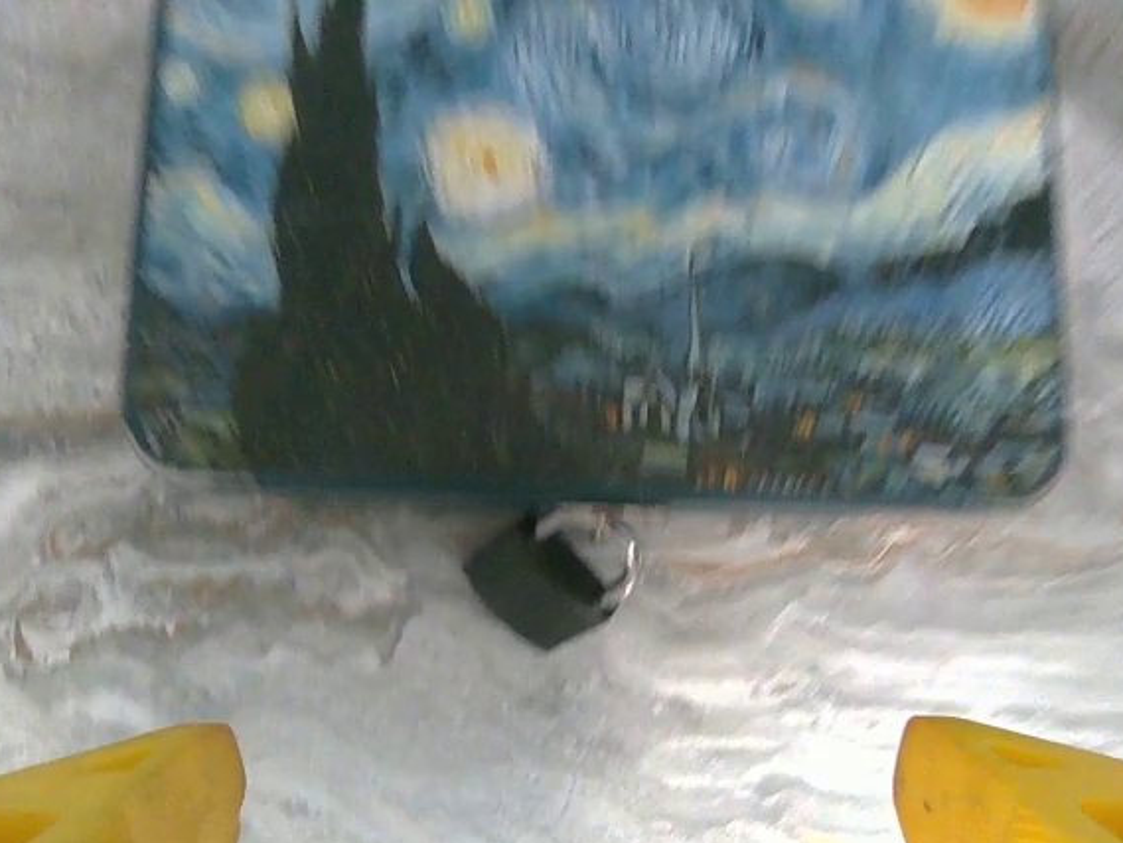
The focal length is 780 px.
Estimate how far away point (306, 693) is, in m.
0.20
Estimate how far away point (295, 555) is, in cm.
20.3
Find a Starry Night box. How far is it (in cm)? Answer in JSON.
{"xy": [525, 251], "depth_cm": 14.0}
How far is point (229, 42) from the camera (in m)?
0.14
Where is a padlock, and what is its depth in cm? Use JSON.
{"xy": [529, 573], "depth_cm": 18.9}
